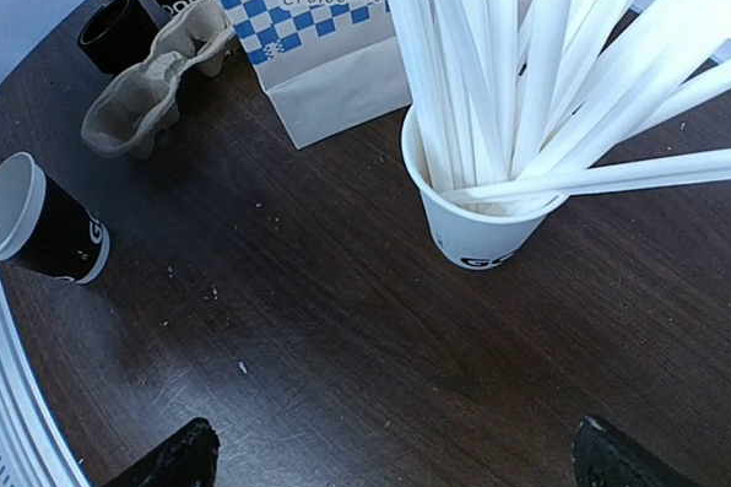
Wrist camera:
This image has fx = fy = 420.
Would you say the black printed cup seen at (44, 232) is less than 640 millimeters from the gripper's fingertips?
yes
